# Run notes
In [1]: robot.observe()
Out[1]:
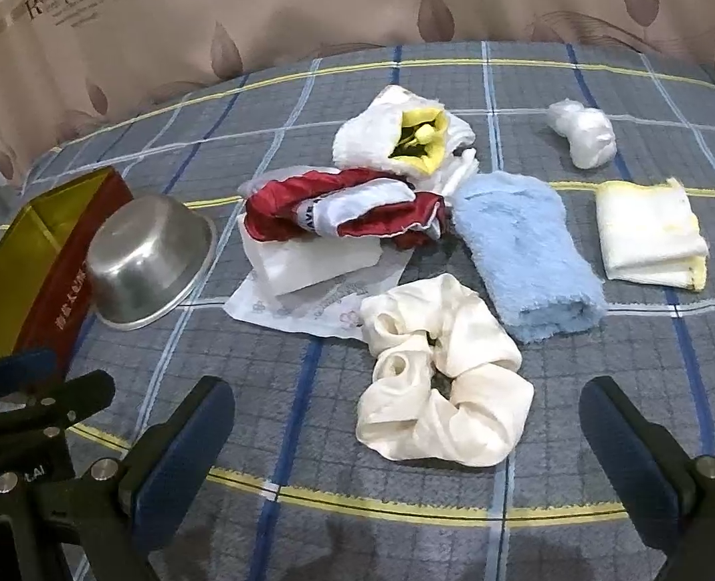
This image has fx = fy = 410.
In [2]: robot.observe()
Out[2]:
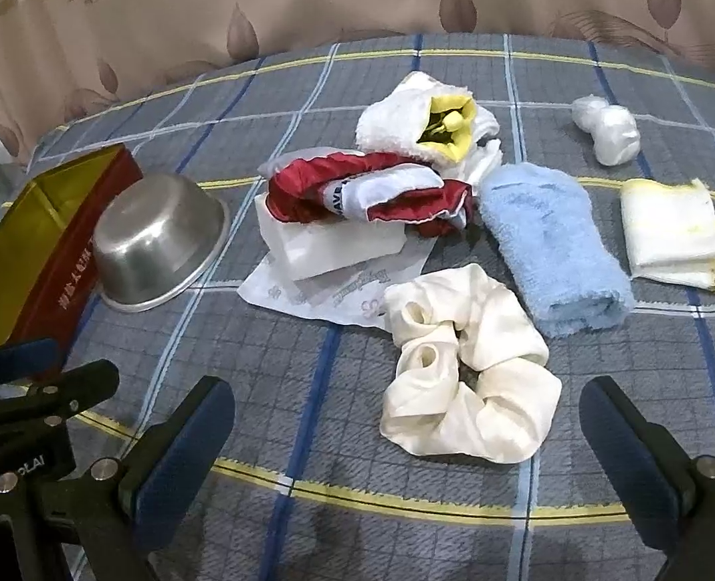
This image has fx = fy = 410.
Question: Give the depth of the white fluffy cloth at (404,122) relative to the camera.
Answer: About 9.0 inches.

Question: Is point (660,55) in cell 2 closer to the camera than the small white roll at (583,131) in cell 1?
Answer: No.

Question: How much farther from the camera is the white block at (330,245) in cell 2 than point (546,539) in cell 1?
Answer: 2.8 inches.

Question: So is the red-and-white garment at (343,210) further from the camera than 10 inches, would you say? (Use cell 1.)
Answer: No.

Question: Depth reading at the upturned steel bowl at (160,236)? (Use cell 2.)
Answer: About 10.2 inches.

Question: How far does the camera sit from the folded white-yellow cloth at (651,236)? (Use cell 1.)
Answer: About 7.7 inches.

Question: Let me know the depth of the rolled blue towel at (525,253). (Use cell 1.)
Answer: About 7.8 inches.

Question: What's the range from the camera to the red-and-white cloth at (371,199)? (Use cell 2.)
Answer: About 7.0 inches.

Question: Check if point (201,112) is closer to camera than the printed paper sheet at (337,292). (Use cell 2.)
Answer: No.

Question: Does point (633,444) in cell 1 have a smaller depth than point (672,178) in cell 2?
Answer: Yes.

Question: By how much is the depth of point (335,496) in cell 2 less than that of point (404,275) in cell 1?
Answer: 3.2 inches.

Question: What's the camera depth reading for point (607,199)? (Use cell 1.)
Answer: About 8.7 inches.

